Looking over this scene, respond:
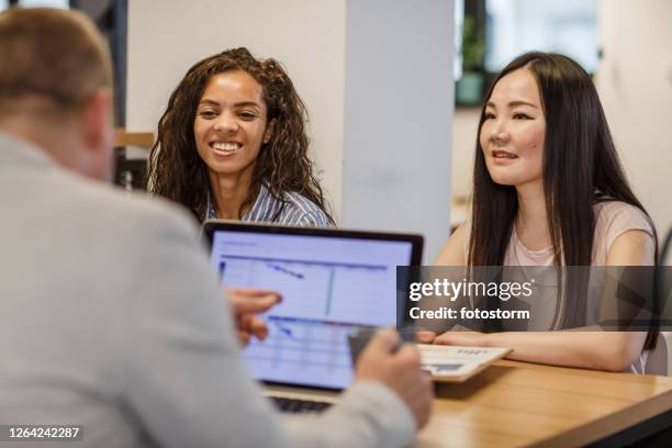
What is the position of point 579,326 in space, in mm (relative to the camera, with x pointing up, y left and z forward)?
(-226, -537, 2348)

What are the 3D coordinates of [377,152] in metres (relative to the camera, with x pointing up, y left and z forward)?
(0.20, -0.11, 2.94)

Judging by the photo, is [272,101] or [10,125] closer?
[10,125]

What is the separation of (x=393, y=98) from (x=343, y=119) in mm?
189

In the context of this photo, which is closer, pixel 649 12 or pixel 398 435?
pixel 398 435

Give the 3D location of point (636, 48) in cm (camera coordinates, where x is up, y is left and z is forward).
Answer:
(78, -135, 477)

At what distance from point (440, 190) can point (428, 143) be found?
0.15 metres

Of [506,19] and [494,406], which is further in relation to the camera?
[506,19]

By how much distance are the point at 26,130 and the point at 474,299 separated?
158 cm

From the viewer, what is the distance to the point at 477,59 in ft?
22.0

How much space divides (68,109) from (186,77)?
1.79m

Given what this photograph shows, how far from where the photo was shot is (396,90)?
2967mm

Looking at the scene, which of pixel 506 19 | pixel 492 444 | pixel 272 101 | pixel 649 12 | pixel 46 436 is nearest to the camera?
pixel 46 436

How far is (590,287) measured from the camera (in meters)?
2.36

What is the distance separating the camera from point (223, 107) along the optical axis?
2.74 m

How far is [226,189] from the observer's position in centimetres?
278

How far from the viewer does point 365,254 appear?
1.56 meters

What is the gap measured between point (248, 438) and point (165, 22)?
2428 mm

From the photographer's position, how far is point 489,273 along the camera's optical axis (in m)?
2.50

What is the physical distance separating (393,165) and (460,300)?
0.61 meters

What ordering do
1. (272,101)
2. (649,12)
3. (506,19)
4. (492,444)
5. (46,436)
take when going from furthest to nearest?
(506,19) → (649,12) → (272,101) → (492,444) → (46,436)

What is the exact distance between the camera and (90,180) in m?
1.14

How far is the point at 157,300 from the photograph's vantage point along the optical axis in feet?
3.22
